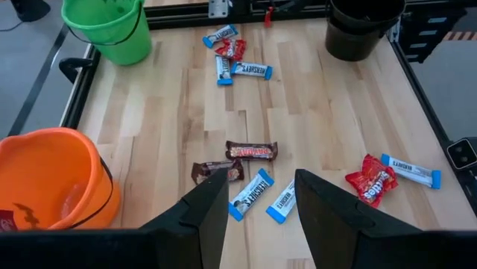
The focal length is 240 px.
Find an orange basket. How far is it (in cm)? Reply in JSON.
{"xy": [60, 194], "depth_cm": 41.7}
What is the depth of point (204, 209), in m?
0.068
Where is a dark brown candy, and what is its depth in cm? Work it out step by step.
Pixel: (241, 150)
Endpoints: (227, 149), (277, 151)
Size in the image = sqrt((277 - 227)**2 + (151 - 149)**2) = 50 px
True size ~ 9.3 cm
Depth = focal length * true size / size in the image = 240 * 9.3 / 50 = 44.6 cm
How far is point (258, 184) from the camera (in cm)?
42.1
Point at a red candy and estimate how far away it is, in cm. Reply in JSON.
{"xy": [232, 51], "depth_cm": 56.9}
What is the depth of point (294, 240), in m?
0.384
